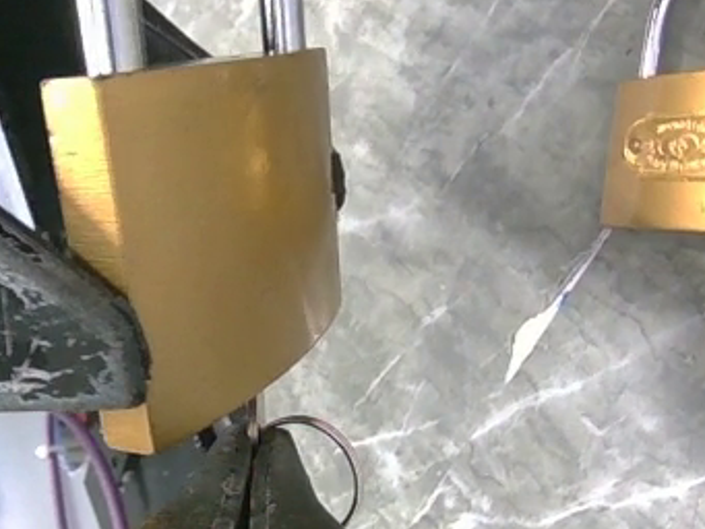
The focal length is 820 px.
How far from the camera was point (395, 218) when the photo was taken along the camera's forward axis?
25.4cm

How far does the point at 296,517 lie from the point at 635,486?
0.113 meters

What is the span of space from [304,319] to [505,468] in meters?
0.101

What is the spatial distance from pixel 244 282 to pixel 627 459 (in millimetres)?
109

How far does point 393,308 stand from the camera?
0.253 meters

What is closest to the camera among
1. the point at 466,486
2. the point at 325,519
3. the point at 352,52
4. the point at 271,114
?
the point at 325,519

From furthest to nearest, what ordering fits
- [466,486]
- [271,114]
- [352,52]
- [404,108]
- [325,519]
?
[352,52] > [404,108] > [466,486] > [271,114] > [325,519]

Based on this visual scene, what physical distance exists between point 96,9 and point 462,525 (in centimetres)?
17.6

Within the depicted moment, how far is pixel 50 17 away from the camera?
0.538ft

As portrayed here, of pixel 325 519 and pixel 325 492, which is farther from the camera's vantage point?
pixel 325 492

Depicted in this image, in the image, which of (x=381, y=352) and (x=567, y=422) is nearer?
(x=567, y=422)

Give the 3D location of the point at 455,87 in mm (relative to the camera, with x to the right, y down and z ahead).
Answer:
(28, -49, 236)

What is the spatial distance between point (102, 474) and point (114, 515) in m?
0.024

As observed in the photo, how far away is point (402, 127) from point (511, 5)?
0.049 metres

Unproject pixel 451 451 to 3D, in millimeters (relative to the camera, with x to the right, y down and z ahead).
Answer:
(28, 53, 230)

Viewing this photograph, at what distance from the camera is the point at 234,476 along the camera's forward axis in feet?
0.366

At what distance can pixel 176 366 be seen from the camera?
0.109m

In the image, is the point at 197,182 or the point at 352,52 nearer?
the point at 197,182

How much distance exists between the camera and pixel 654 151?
0.171 m

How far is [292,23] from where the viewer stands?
0.145 meters

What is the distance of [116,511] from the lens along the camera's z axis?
40.0 cm

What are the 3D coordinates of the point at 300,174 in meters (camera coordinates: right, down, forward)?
(-0.008, -0.014, 0.131)

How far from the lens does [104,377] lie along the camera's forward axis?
9.9 centimetres
